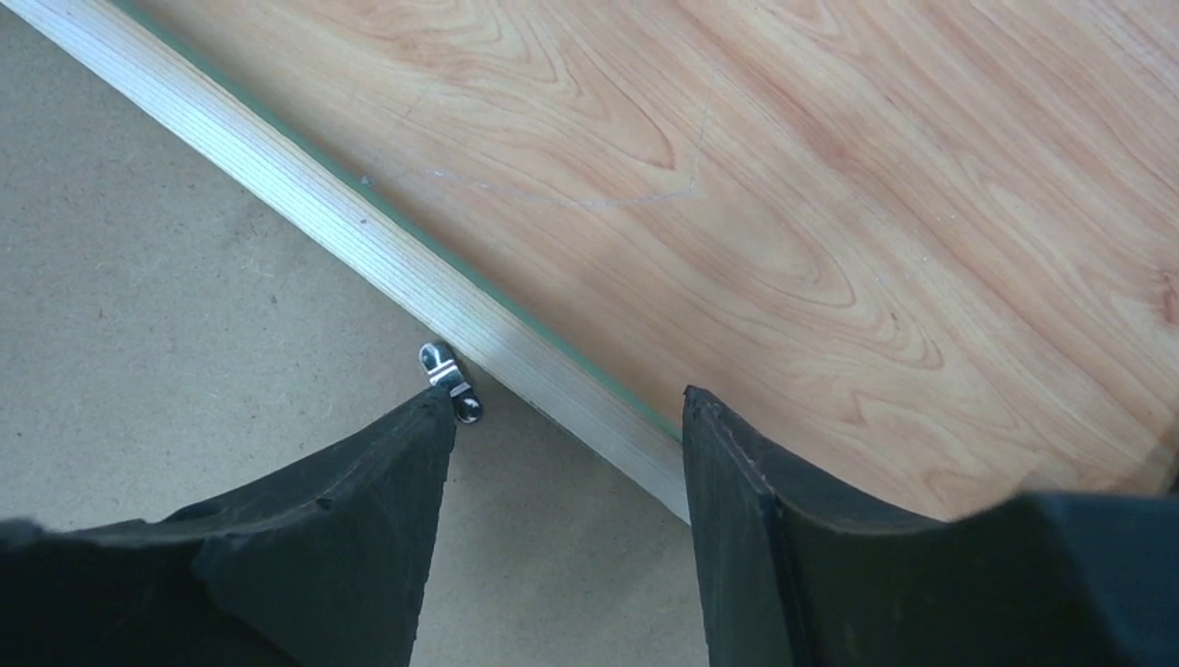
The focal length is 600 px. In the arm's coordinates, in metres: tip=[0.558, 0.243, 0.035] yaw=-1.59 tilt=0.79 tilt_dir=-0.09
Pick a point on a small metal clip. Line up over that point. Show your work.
Small metal clip: at (435, 355)
Going straight down, the gripper lands at: (559, 401)
Error right in the image ~ -0.031 m
Error up in the image ~ 0.012 m
Image right, in the arm's axes = (cos(yaw), sin(yaw)) = (cos(-1.59), sin(-1.59)) = (-0.019, -1.000)
Image up, in the arm's axes = (-sin(yaw), cos(yaw)) = (1.000, -0.019)
Move = error right * image right + error up * image up = -0.031 * (-0.019, -1.000) + 0.012 * (1.000, -0.019) = (0.013, 0.031) m
Goal = tip + move = (0.558, 0.243) + (0.013, 0.031) = (0.571, 0.274) m
Length of the move = sqrt(0.013**2 + 0.031**2) = 0.034 m
Lined up to begin with (within 0.02 m)? 0.034 >= 0.02, so no
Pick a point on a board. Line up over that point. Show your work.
Board: at (820, 204)
Going straight down, the gripper lands at: (559, 401)
Error right in the image ~ 0.072 m
Error up in the image ~ 0.050 m
Image right, in the arm's axes = (cos(yaw), sin(yaw)) = (cos(-1.59), sin(-1.59)) = (-0.019, -1.000)
Image up, in the arm's axes = (-sin(yaw), cos(yaw)) = (1.000, -0.019)
Move = error right * image right + error up * image up = 0.072 * (-0.019, -1.000) + 0.050 * (1.000, -0.019) = (0.049, -0.073) m
Goal = tip + move = (0.558, 0.243) + (0.049, -0.073) = (0.607, 0.170) m
Length of the move = sqrt(0.049**2 + (-0.073)**2) = 0.088 m
Lined up to begin with (within 0.02 m)? 0.088 >= 0.02, so no
